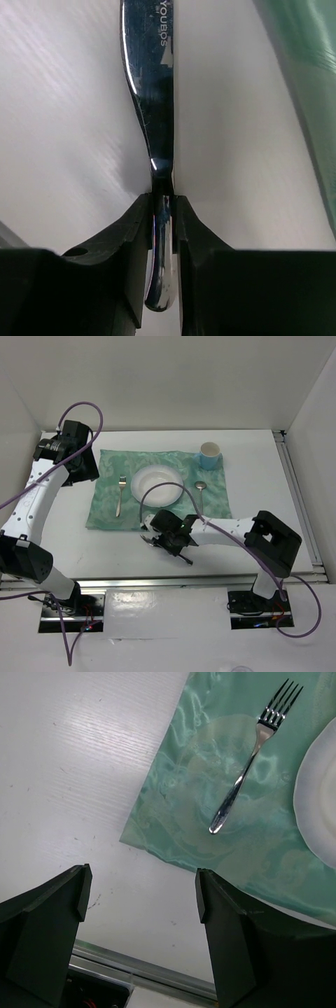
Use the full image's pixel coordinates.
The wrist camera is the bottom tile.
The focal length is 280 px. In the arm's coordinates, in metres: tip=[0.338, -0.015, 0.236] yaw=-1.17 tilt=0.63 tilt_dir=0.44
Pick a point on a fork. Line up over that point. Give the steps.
Fork: pixel (265, 733)
Where the gripper would land: (154, 813)
Offset right in the picture ≈ 0.131 m
Offset up in the picture ≈ 0.097 m
Picture right, in the arm's axes = (cos(yaw), sin(yaw)) = (cos(-1.17), sin(-1.17)) = (0.390, -0.921)
Picture up, in the arm's axes = (-sin(yaw), cos(yaw)) = (0.921, 0.390)
Move = offset right · picture right + offset up · picture up = 0.131 · (0.390, -0.921) + 0.097 · (0.921, 0.390) = (0.140, -0.083) m
New position = tip + move = (0.338, -0.015) + (0.140, -0.083) = (0.478, -0.098) m
Distance to move = √(0.140² + (-0.083)²) = 0.163 m
Already lined up (within 0.02 m)? 0.163 ≥ 0.02, so no
